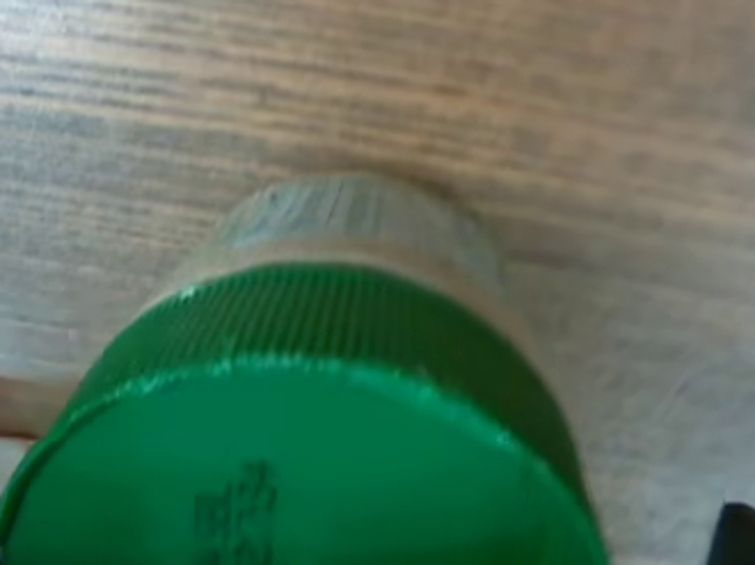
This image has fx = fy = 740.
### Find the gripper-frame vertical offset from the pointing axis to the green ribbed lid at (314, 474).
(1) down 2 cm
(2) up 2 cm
2

